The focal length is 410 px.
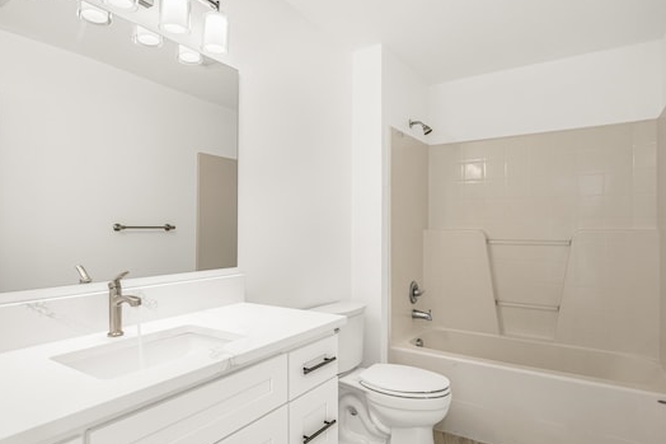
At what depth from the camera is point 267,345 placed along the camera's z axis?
3.66ft

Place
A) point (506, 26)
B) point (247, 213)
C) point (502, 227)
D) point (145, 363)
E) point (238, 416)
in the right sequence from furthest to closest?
point (502, 227) > point (506, 26) > point (247, 213) > point (145, 363) > point (238, 416)

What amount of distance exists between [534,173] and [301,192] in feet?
5.90

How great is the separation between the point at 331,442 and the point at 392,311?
4.41 ft

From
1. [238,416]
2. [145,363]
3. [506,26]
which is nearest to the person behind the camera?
[238,416]

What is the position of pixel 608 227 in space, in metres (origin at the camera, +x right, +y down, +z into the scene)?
(1.81, 0.04, 2.78)

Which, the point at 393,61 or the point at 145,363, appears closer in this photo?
the point at 145,363

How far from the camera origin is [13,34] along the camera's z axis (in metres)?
1.13

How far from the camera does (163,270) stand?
151 cm

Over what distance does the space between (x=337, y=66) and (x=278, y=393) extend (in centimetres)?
209

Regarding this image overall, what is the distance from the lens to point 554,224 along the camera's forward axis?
2942 millimetres

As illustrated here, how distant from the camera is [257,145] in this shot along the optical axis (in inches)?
77.8

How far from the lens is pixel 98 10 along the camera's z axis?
4.37 feet

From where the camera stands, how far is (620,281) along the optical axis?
8.77 feet

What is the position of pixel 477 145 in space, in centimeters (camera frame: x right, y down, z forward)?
(111, -59, 323)

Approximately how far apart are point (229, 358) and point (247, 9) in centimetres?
162

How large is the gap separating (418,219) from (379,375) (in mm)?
1429

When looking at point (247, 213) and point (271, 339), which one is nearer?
point (271, 339)

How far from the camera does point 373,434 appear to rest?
214 cm

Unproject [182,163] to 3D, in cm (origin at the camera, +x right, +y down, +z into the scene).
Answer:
(-59, -23, 159)

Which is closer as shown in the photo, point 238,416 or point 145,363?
point 238,416

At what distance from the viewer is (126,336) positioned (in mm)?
1207

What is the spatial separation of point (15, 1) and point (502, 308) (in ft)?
10.3
